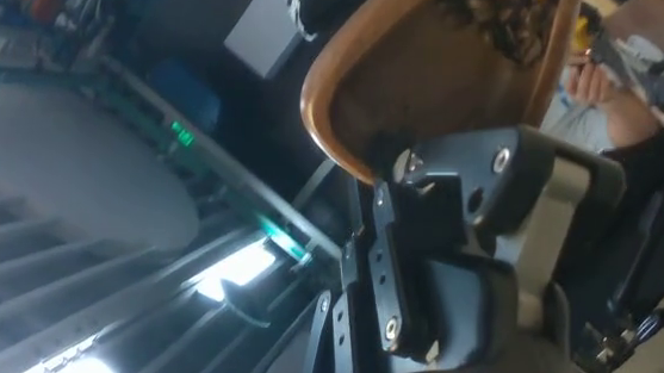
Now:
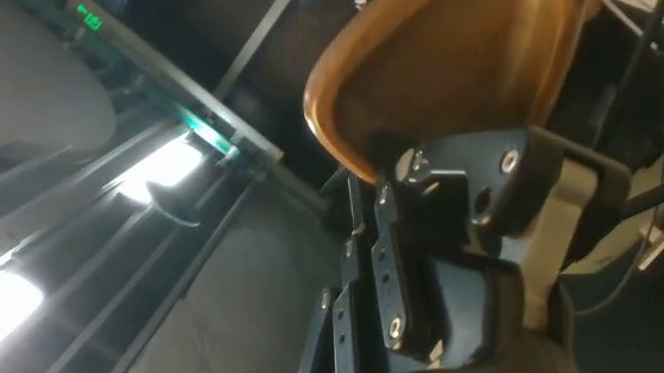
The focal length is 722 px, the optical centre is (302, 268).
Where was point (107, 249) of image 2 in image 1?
[181, 342]
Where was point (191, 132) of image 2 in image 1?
[268, 239]
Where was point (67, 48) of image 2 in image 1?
[160, 160]
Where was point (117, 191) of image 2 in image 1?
[194, 289]
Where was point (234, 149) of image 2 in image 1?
[307, 256]
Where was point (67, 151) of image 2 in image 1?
[152, 251]
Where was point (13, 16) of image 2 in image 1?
[115, 130]
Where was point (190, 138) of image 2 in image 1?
[266, 244]
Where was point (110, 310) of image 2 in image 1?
out of view
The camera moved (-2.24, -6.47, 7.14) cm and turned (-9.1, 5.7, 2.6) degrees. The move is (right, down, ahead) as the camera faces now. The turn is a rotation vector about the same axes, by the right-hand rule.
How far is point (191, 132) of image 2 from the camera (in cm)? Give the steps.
In image 1: (268, 239)
Lens distortion: small
With the camera's turn undone = (268, 239) rotated by (9.1, -5.7, -2.6) degrees = (190, 125)
Parallax in y = 125 - 132 = -7 px, too small to triangulate
Depth by eye ≈ 453.4 cm
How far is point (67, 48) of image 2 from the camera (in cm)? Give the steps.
In image 1: (160, 160)
Lens distortion: small
With the camera's turn undone = (160, 160) rotated by (9.1, -5.7, -2.6) degrees = (69, 43)
Parallax in y = 43 - 48 = -5 px, too small to triangulate
Depth by eye ≈ 434.3 cm
